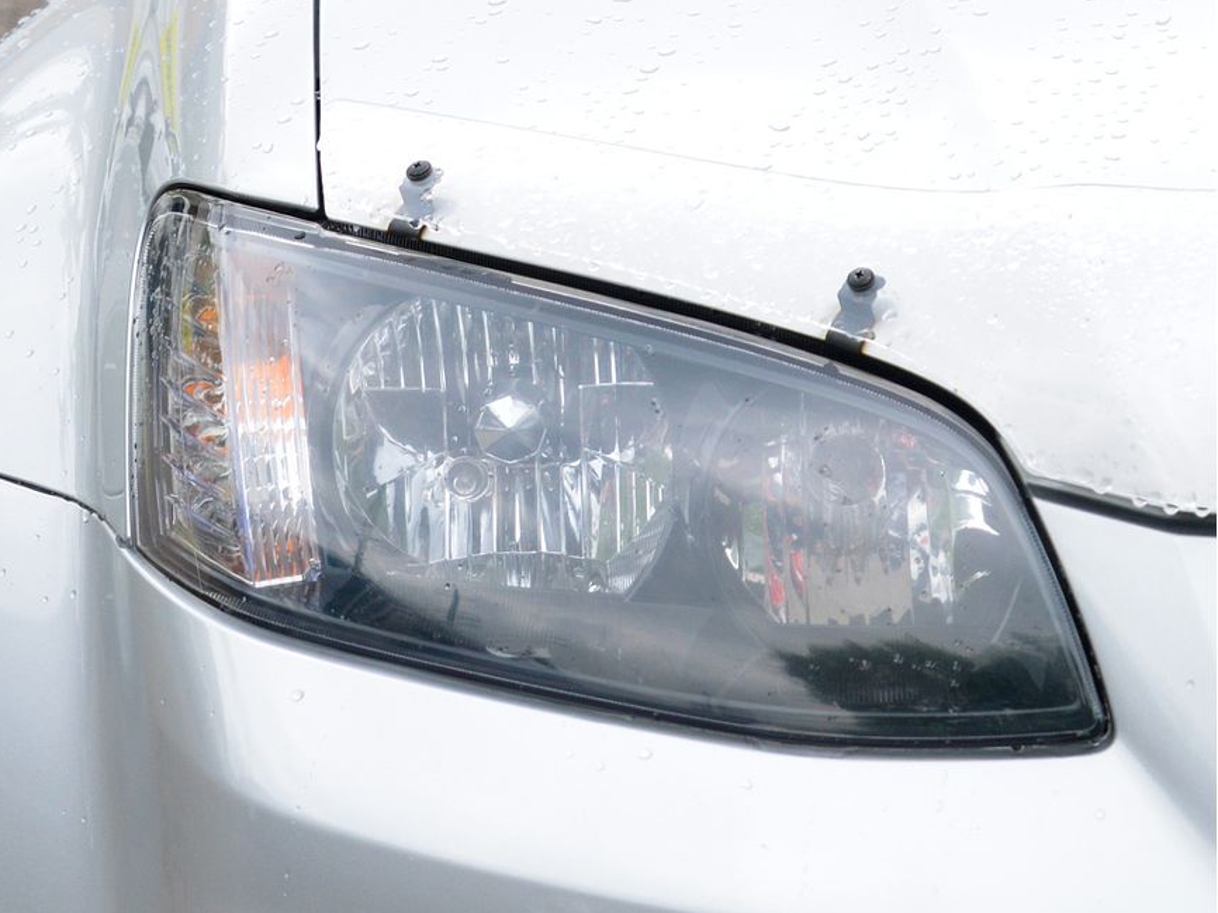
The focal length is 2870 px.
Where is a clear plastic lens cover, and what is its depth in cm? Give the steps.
Position in the image: (582, 498)
Endpoints: (144, 363), (1082, 653)
Span in pixels = sqrt((1082 - 144)**2 + (653 - 363)**2) = 982 px
Real span ~ 45.4 cm
Distance from the camera = focal length * real span / span in pixels = 2870 * 45.4 / 982 = 132.7 cm
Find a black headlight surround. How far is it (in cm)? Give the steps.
Position in the image: (511, 670)
Endpoints: (139, 400), (1078, 622)
Span in pixels = sqrt((1078 - 139)**2 + (622 - 400)**2) = 965 px
Real span ~ 44.1 cm
Distance from the camera = focal length * real span / span in pixels = 2870 * 44.1 / 965 = 131.2 cm
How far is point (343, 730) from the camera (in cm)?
128.1
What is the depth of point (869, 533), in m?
1.298
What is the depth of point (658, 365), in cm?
132.2
